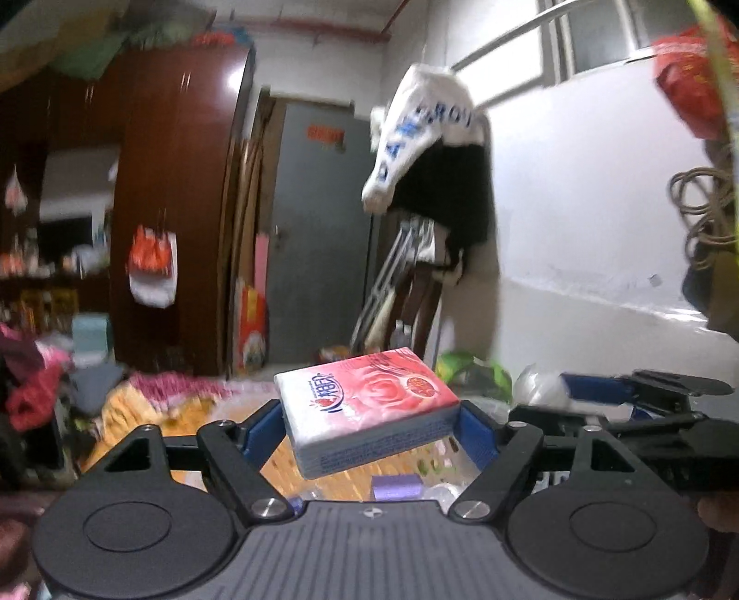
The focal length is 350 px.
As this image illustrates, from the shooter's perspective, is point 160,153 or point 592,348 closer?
point 592,348

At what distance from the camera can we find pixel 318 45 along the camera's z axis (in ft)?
7.109

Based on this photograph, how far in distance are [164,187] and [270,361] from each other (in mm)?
1473

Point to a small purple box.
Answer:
[397,486]

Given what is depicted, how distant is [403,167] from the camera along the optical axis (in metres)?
0.958

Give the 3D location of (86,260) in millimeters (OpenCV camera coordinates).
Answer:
(-1899, -454, 1689)

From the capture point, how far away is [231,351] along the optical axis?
225.2 cm

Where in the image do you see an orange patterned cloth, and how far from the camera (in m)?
(139, 405), 0.842 m

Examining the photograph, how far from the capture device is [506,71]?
3.213ft

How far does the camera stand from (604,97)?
614 mm

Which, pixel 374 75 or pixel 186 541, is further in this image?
pixel 374 75

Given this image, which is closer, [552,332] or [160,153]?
[552,332]

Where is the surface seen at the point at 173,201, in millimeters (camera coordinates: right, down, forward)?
(-1216, -785, 1778)

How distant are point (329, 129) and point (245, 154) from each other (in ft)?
2.114

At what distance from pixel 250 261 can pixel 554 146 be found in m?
2.074

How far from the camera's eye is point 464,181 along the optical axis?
3.653 ft

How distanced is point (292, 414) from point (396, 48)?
290.1cm

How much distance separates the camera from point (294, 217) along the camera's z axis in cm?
234.2

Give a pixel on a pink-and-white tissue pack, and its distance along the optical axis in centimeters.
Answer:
(367, 408), 13.1 centimeters

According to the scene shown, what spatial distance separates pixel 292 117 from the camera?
213.4 cm
